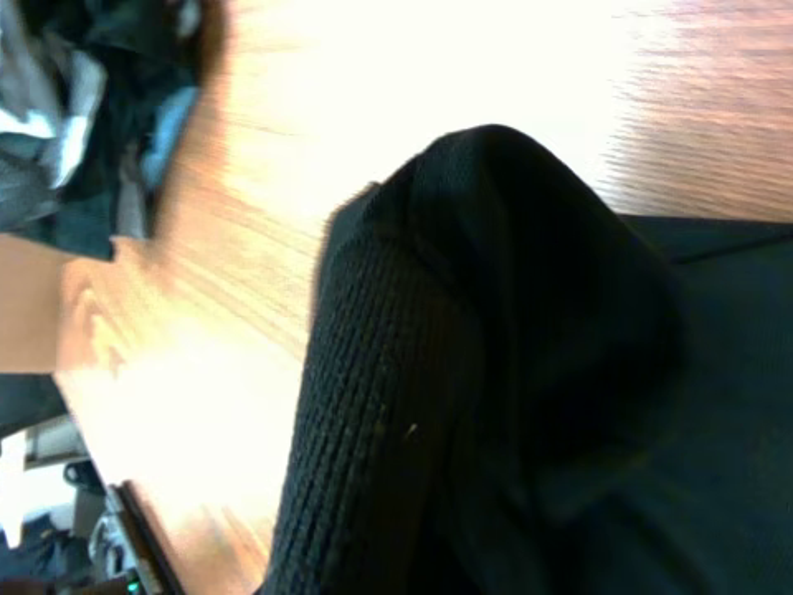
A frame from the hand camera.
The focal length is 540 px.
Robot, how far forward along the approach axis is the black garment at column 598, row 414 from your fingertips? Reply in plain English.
In the pointing direction, the distance still to close between the jaws and the black garment at column 598, row 414 is 5.8 centimetres.

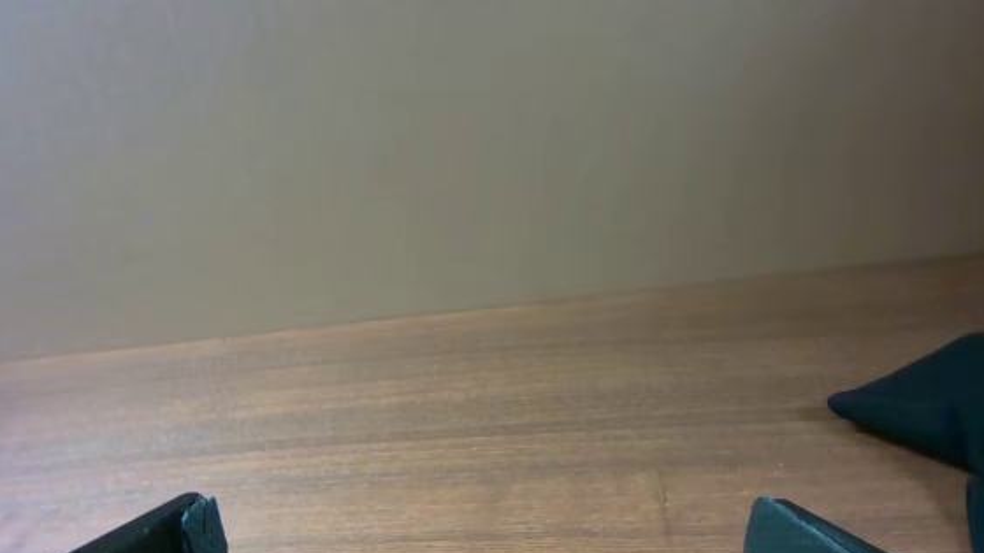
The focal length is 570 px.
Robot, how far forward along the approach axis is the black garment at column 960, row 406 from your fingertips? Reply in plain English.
In the pointing direction, the distance still to close between the jaws and the black garment at column 960, row 406 is 21.9 centimetres.

